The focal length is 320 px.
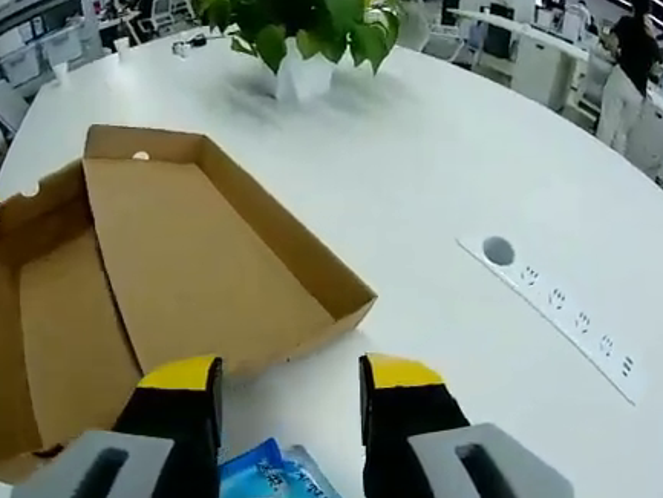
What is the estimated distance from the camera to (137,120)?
0.515m

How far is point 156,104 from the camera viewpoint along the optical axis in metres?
0.559

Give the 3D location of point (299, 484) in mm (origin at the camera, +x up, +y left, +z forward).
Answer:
(-135, 13, 147)

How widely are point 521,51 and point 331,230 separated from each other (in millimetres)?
2829

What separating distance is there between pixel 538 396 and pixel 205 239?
31.8 cm

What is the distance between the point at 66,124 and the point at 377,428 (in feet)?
2.815

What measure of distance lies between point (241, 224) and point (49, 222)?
23.9 centimetres

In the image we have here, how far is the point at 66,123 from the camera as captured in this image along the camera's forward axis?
540 millimetres

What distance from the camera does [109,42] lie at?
3.373 m

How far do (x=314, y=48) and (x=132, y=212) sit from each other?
0.359 metres

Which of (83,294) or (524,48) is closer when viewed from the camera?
(83,294)

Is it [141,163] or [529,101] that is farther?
[529,101]

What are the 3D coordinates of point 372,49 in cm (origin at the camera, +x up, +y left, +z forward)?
(30.6, -7.4, 43.2)

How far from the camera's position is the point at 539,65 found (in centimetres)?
193.2

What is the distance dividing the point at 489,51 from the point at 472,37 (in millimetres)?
336

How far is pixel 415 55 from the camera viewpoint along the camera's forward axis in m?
0.802

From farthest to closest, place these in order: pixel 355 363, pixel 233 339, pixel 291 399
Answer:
pixel 355 363
pixel 291 399
pixel 233 339

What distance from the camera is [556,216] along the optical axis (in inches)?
14.10

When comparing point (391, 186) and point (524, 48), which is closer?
point (391, 186)

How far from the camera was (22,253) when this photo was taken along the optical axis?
254mm

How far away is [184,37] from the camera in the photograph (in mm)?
1100

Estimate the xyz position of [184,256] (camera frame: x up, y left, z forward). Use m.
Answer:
(-0.007, 0.111, 0.227)

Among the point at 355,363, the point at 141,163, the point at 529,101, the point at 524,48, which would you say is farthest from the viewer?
the point at 524,48
